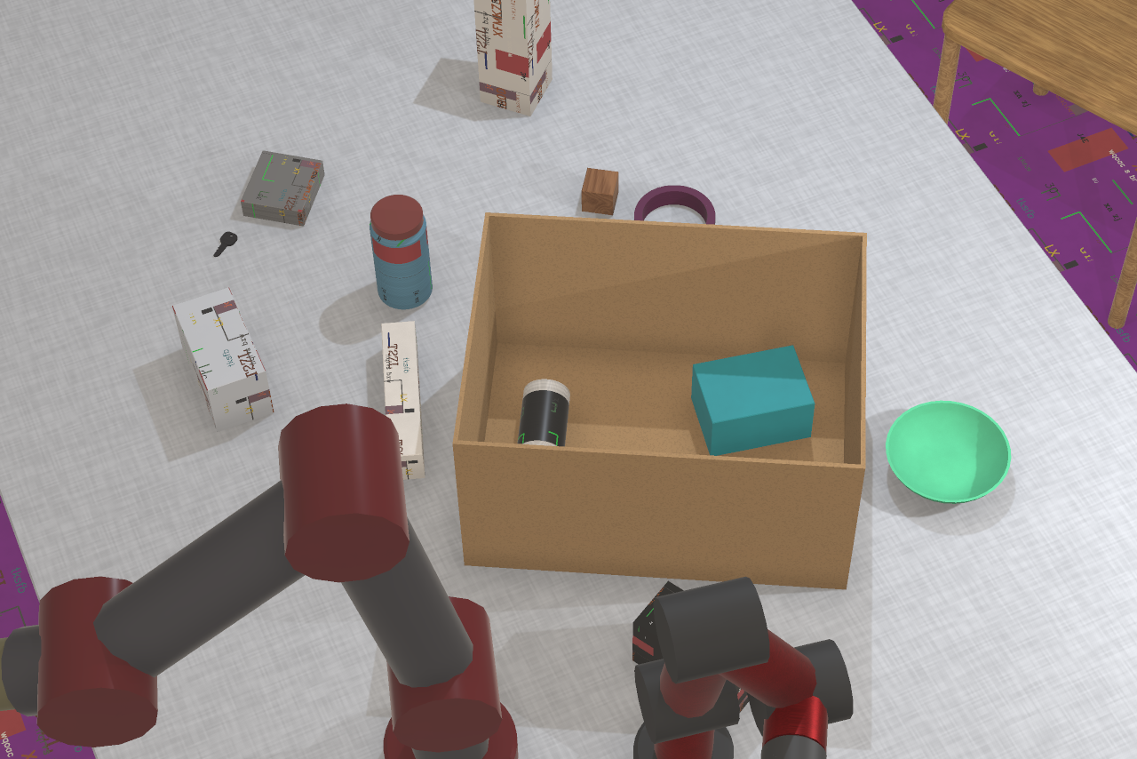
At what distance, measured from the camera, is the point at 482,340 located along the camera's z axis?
2.38 meters

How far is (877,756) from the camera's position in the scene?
2.22 metres

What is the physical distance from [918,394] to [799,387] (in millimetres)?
158

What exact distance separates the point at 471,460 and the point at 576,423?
0.28 m

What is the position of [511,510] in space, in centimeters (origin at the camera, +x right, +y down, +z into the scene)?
(-5.8, 13.2, 227.5)

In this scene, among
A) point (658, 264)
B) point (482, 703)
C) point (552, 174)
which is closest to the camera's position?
point (482, 703)

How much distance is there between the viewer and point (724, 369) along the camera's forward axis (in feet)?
7.98

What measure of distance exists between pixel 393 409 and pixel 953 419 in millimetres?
608

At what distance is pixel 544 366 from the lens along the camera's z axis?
2.52 metres

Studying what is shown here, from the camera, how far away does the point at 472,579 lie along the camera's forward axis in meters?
2.35

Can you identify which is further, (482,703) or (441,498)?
(441,498)

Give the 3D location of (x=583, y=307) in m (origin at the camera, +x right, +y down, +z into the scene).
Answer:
(0.016, -0.079, 2.477)

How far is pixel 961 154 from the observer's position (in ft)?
8.88

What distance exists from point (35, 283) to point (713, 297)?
0.79 metres

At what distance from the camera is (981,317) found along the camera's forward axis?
100.60 inches

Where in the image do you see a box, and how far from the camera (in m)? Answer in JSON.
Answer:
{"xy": [282, 187], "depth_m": 2.654}

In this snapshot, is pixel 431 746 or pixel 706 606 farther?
pixel 431 746

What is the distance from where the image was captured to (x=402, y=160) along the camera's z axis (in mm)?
2715
